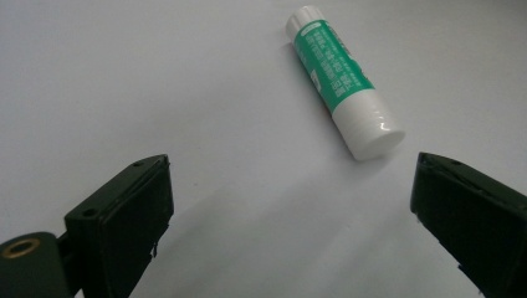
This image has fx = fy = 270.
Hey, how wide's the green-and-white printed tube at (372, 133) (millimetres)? 23
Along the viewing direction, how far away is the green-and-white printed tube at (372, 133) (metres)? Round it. 0.12
